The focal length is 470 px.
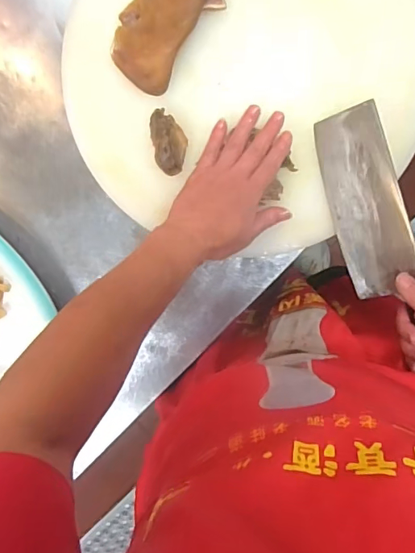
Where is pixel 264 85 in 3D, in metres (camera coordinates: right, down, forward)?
(0.064, -0.215, 0.522)

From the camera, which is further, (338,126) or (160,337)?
(160,337)

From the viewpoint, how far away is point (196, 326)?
63.0cm

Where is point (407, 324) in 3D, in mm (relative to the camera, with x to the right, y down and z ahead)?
(208, 49, 498)

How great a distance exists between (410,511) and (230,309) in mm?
378

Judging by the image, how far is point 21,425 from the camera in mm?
346

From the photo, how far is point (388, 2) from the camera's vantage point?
490mm

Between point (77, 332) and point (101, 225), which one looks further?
point (101, 225)

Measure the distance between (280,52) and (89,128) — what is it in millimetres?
233

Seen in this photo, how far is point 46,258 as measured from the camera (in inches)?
24.61

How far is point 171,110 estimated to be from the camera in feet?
1.763

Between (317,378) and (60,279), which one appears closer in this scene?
(317,378)

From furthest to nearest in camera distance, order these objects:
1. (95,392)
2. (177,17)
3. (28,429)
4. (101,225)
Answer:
(101,225) > (177,17) > (95,392) > (28,429)

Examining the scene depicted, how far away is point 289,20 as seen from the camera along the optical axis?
50.5cm

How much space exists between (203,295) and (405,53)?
36.4cm

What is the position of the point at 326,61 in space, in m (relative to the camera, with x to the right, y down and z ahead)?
(0.130, -0.234, 0.505)

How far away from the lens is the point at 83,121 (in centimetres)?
54.3

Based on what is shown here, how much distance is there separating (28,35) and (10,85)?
0.218 feet

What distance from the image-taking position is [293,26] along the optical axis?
0.505m

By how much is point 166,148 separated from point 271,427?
320 millimetres

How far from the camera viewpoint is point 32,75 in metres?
0.586

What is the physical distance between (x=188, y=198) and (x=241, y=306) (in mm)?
186

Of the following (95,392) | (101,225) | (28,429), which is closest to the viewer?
(28,429)
